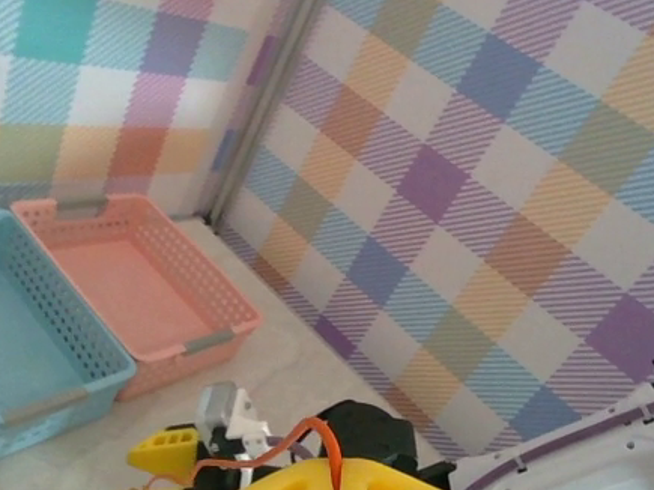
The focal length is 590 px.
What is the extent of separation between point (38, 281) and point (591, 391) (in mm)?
730

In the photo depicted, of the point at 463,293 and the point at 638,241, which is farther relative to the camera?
the point at 463,293

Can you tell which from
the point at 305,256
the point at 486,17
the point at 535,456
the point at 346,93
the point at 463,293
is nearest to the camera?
the point at 535,456

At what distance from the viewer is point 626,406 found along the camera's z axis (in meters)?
0.420

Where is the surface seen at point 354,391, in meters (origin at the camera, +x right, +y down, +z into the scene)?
(0.041, 0.223, 0.890)

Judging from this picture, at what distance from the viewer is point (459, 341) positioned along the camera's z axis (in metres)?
0.898

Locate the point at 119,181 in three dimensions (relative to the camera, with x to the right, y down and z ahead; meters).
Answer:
(-0.325, -0.100, 0.934)

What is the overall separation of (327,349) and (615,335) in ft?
1.379

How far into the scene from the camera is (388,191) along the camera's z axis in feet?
3.082

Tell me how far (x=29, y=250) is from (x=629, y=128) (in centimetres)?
74.8

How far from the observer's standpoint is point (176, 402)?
714mm

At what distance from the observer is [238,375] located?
0.803 m

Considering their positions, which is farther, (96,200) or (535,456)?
(96,200)

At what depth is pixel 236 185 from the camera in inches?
43.77

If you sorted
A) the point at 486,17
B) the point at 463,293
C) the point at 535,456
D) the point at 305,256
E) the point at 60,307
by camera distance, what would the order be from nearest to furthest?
the point at 535,456 → the point at 60,307 → the point at 486,17 → the point at 463,293 → the point at 305,256

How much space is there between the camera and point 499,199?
2.743 feet

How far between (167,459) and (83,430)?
0.662ft

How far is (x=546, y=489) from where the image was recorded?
16.38 inches

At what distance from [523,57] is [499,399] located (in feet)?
1.595

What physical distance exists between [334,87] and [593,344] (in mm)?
554

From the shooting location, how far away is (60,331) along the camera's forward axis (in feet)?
2.262

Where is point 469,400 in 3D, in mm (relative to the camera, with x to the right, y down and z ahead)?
(221, 241, 899)

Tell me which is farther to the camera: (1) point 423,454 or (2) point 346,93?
(2) point 346,93
